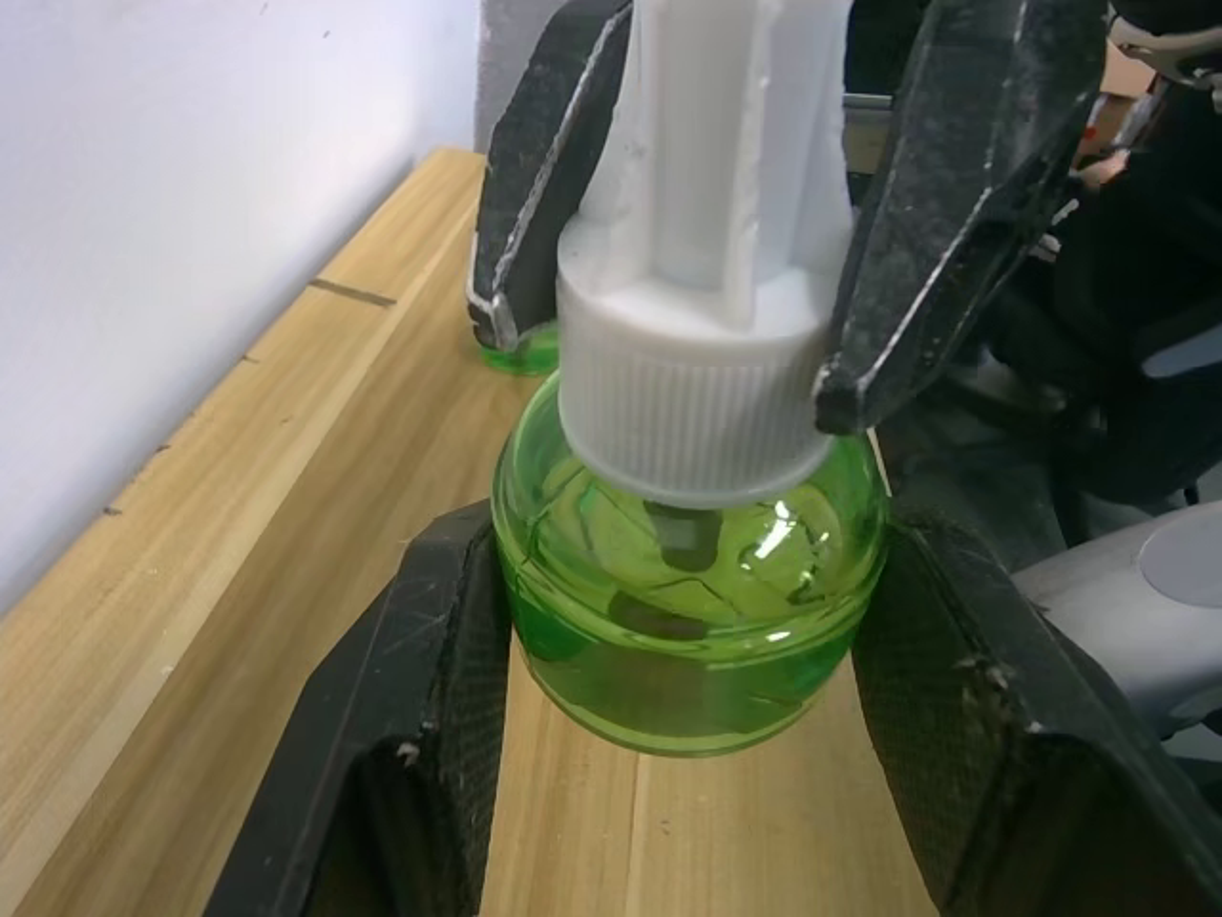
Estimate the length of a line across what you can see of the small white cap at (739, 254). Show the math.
Real span ≈ 2.3 cm
Edges: (560, 254), (844, 254)
Span in the image = 844 - 560 = 284 px
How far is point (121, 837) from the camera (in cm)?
19.1
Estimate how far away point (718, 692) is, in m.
0.08
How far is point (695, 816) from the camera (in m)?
0.21
